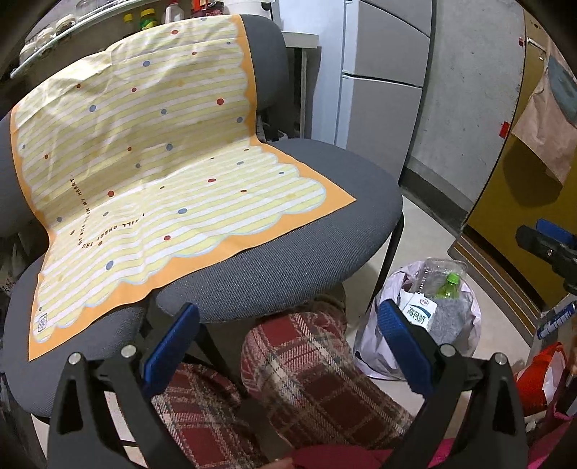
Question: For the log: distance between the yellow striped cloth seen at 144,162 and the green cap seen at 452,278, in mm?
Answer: About 750 mm

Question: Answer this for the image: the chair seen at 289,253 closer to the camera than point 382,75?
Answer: Yes

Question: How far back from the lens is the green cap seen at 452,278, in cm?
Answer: About 42.3 cm

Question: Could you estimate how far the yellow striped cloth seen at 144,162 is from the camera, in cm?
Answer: About 38.2 cm

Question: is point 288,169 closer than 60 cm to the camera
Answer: Yes

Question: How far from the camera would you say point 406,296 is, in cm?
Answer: About 45.5 cm

